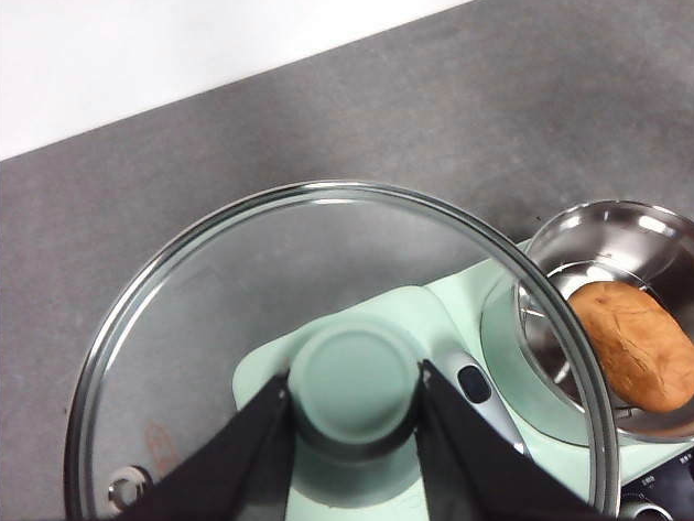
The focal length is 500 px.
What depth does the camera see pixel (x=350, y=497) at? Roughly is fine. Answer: 4 in
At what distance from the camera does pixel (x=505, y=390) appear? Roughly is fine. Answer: 14 in
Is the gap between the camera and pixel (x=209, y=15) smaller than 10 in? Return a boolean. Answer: false
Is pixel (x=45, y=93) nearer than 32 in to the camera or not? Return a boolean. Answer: true
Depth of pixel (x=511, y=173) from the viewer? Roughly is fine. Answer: 20 in
